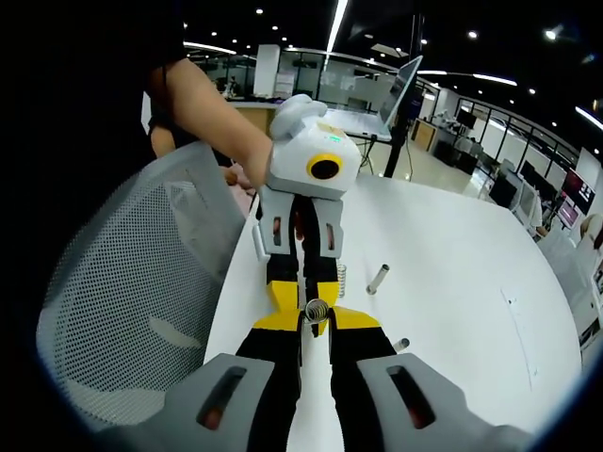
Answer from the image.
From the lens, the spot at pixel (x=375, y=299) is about 27.0 cm away.
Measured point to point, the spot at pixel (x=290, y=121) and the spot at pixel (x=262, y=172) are 7.6 cm apart.
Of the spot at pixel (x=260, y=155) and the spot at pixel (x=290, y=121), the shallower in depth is the spot at pixel (x=290, y=121).
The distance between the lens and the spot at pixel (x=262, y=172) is 20.3 cm.
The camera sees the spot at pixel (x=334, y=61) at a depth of 400.4 cm.
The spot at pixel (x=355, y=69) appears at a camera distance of 401.6 cm.
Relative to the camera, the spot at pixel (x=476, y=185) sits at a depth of 327.9 cm.
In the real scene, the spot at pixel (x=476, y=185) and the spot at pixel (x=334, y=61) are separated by 468.3 cm, point to point.
